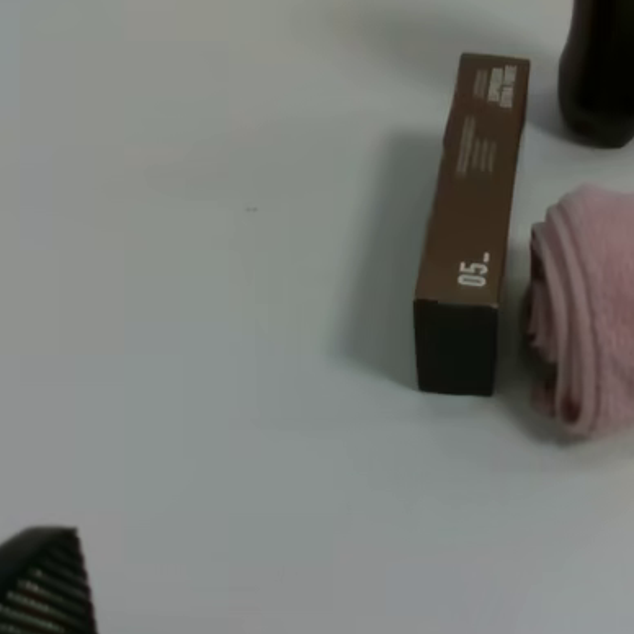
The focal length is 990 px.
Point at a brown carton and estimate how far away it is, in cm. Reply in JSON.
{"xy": [464, 250], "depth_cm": 38.9}
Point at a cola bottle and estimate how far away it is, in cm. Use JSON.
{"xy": [621, 59], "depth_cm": 46.8}
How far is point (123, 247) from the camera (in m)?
0.477
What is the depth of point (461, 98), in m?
0.441
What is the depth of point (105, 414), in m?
0.421
